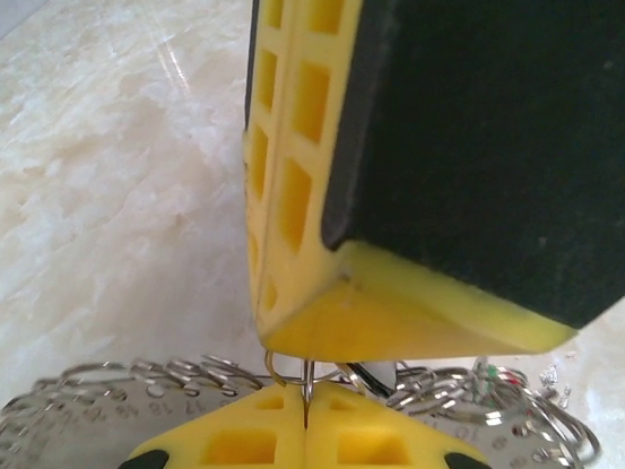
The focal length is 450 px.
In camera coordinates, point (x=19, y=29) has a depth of 19.5 in.
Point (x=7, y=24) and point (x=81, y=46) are 6.0 in apart.
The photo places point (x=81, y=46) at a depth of 17.5 in.
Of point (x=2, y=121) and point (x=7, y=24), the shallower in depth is point (x=2, y=121).
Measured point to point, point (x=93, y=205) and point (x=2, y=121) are 6.6 in apart.
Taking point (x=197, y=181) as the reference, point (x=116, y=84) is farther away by 3.6 in.
